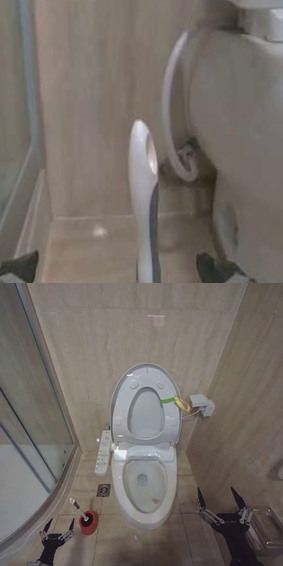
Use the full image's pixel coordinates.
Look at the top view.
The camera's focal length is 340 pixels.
(1) Check: the point at (50, 169) nearer than 600 mm to camera? (Y/N)
Solution: N
(2) Check: the point at (17, 2) nearer than 560 mm to camera? (Y/N)
Solution: N
(3) Check: the point at (22, 243) nearer than 2000 mm to camera? (Y/N)
Solution: Y
(4) Check: the point at (212, 188) nearer than 2000 mm to camera? (Y/N)
Solution: Y
(5) Check: the point at (218, 228) nearer than 450 mm to camera? (Y/N)
Solution: N
(6) Check: the point at (210, 90) nearer than 1000 mm to camera? (Y/N)
Solution: Y
(7) depth from camera for the point at (72, 218)
[mm] Use a full sentence.
Solution: The camera sees the point at (72, 218) at a depth of 830 mm.
(8) Can you estimate how far the point at (210, 90) is from the point at (212, 188)? [mm] Use a full sentence.
Solution: The point at (212, 188) and the point at (210, 90) are 349 mm apart.
